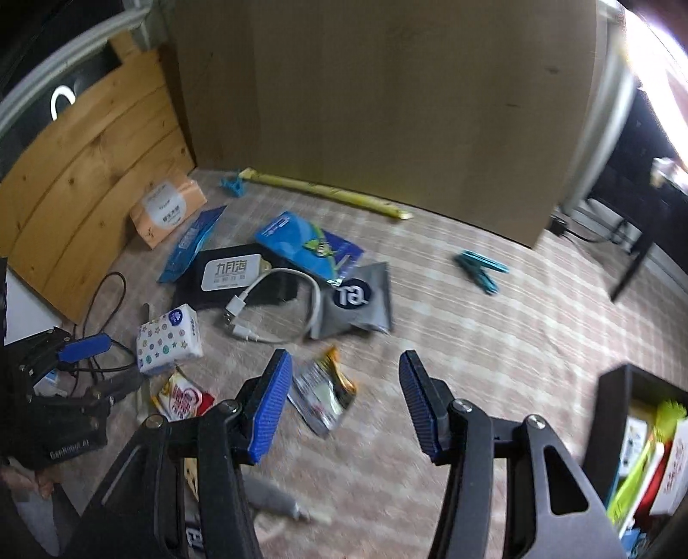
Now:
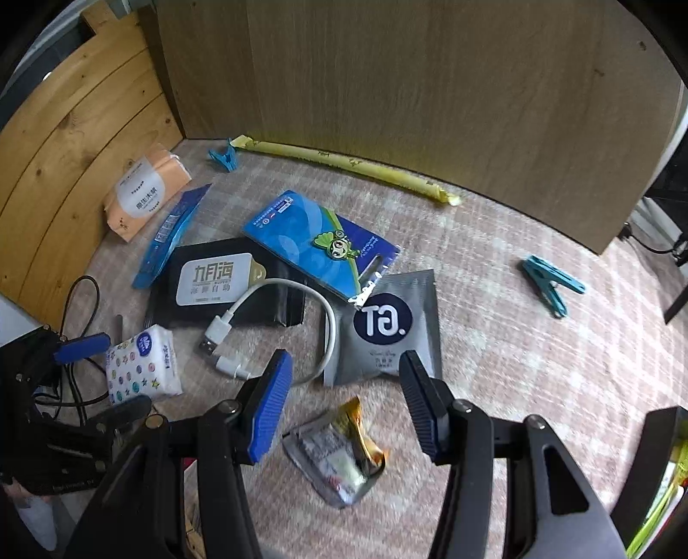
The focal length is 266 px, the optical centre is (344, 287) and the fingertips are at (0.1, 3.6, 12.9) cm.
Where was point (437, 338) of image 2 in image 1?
[390, 306]
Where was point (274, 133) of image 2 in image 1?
[273, 168]
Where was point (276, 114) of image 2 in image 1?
[276, 153]
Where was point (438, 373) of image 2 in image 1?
[393, 330]
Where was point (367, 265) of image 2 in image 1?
[341, 261]
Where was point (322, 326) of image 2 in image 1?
[310, 300]
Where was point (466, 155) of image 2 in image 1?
[414, 183]
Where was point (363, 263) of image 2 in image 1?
[339, 259]
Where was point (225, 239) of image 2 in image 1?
[240, 245]
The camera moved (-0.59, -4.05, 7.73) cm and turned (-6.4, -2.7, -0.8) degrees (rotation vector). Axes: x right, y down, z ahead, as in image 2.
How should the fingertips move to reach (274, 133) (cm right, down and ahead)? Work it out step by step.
Same point in image 1: (273, 168)
Lens distortion: too large to triangulate
Depth by eye: about 24.6 cm
Right of the camera: about -7.7 cm
Down from the camera: about -16.7 cm
From the fingertips = (right, down, depth) - fingertips = (-7.7, -16.7, 24.6) - (0.1, 3.6, 12.9) = (-7.8, -20.3, 11.7) cm
Between the fingers? no
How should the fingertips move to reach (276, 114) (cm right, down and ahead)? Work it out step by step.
Same point in image 1: (276, 153)
Lens distortion: too large to triangulate
Depth by eye: about 22.4 cm
Right of the camera: about -7.0 cm
Down from the camera: about -17.8 cm
From the fingertips = (right, down, depth) - fingertips = (-7.0, -17.8, 22.4) - (0.1, 3.6, 12.9) = (-7.1, -21.4, 9.5) cm
Between the fingers? no
